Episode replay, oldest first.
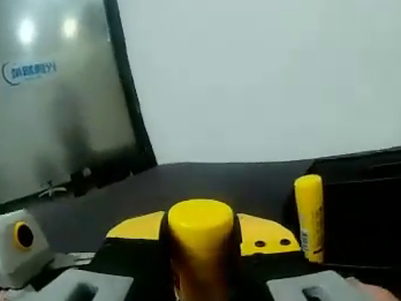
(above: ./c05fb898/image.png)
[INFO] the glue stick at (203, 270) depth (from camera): 10.6 cm
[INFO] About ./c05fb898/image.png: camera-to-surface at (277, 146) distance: 65.5 cm
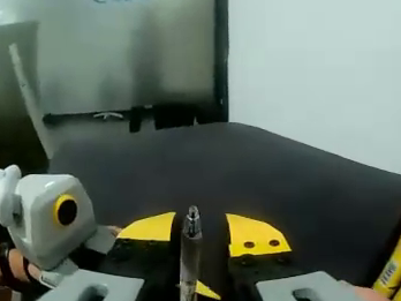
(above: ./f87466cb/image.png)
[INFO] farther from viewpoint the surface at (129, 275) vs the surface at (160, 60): the surface at (160, 60)
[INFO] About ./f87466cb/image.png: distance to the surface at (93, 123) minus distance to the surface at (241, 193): 41.7 cm
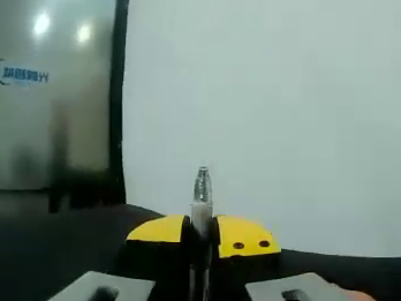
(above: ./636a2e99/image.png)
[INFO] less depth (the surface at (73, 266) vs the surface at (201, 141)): the surface at (73, 266)
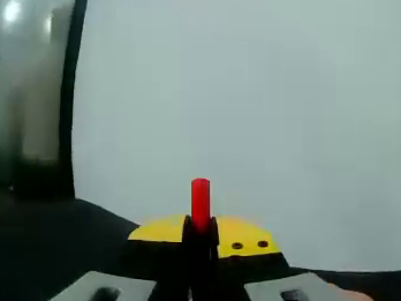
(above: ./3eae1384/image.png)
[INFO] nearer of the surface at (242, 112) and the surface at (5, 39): the surface at (242, 112)
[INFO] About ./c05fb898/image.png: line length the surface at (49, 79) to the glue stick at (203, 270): 99.0 cm
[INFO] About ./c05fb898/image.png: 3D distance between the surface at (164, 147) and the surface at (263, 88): 55.3 cm
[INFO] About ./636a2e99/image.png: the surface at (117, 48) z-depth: 101.0 cm
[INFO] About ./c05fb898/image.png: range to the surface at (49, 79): 81.4 cm
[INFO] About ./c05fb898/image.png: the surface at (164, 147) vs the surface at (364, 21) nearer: the surface at (364, 21)
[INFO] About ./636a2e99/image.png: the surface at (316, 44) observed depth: 44.3 cm
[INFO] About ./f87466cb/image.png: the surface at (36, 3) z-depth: 60.0 cm
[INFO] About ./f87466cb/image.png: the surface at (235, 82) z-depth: 95.5 cm
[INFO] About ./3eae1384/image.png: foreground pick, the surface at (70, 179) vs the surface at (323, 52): the surface at (323, 52)
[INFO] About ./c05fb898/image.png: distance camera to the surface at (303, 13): 46.5 cm
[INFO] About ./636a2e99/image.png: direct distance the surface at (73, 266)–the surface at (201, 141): 48.0 cm
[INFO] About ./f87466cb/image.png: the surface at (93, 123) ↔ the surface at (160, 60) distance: 35.6 cm
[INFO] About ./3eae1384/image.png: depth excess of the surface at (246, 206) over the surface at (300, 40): 8.9 cm
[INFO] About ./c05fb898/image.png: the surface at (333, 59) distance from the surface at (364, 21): 11.8 cm
